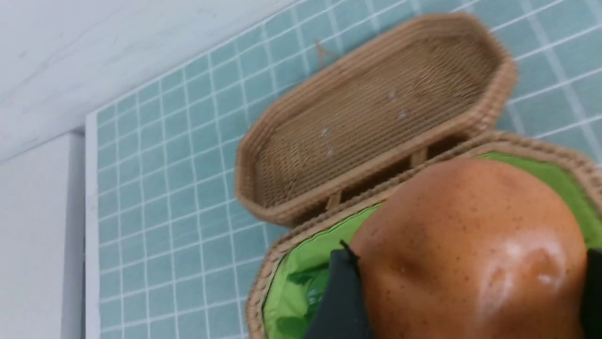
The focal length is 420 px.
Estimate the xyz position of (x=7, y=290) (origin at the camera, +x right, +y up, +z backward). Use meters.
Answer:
(-0.480, -0.188, -0.690)

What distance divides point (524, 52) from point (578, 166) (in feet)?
0.664

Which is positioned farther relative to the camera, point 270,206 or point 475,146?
point 270,206

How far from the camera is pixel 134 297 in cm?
56.2

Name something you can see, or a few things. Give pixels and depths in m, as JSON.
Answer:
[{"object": "potato", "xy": [474, 254], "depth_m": 0.089}]

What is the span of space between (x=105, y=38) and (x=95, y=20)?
0.032m

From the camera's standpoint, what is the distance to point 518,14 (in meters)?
0.419

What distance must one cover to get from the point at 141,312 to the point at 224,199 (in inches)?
7.29

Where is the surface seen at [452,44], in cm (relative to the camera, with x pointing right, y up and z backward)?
(13.9, 12.2, -39.7)

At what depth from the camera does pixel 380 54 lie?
43.9cm

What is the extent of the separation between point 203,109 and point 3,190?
0.461 m

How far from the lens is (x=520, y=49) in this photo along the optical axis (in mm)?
410

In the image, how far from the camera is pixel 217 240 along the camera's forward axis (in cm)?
52.2

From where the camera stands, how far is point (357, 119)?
0.434 metres

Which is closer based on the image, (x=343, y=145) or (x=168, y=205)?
(x=343, y=145)

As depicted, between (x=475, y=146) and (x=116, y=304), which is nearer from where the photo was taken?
(x=475, y=146)

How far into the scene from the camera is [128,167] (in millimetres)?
632

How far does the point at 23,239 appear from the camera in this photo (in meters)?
0.703
